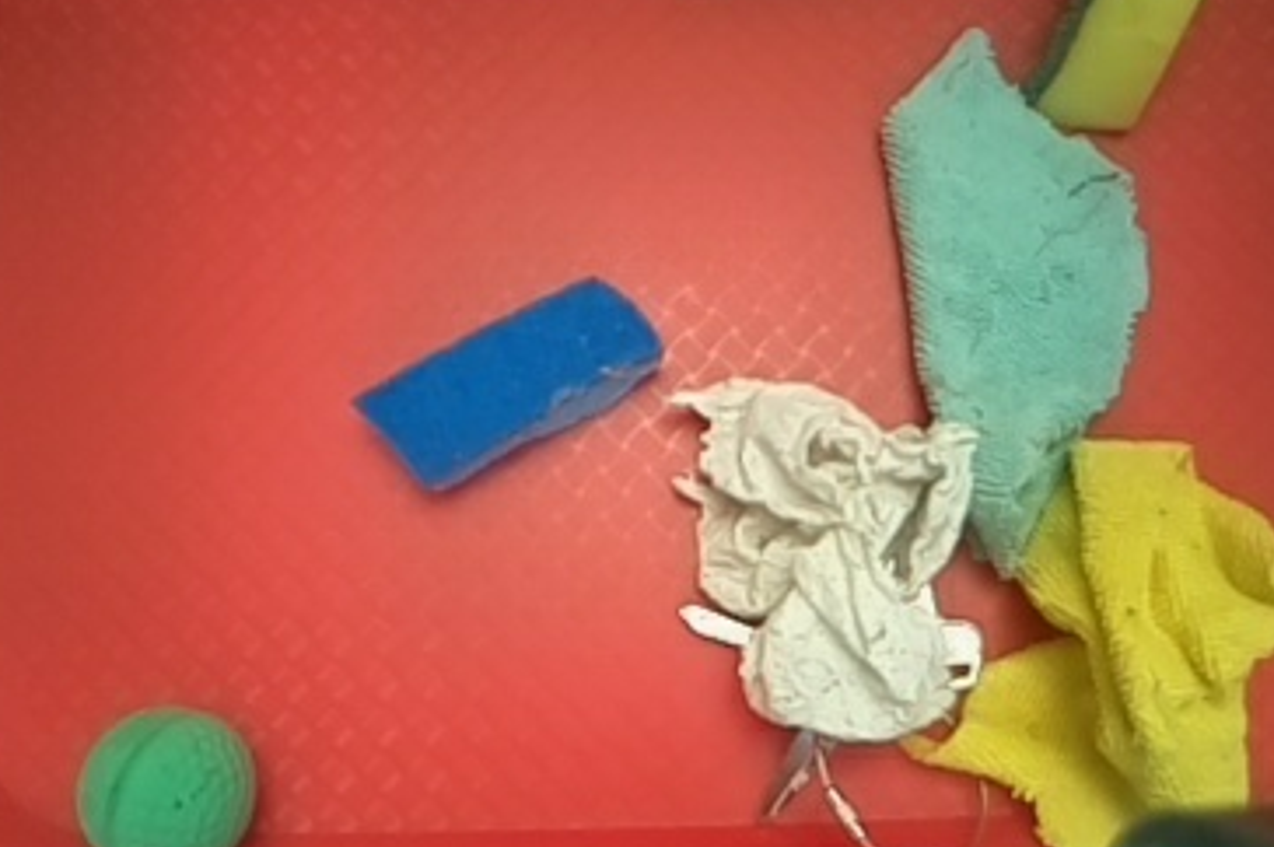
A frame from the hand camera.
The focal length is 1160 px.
1. Starting at the middle of the photo, does the path to the green sponge head towards or away from the right border?
towards
2. Which of the teal cloth seen at (1016, 288) or the green sponge could be photographed in full against the smaller backdrop?
the green sponge
3. Claim one says the teal cloth seen at (1016, 288) is the smaller object; claim two says the green sponge is the smaller object. Which is wrong, claim two or claim one?
claim one
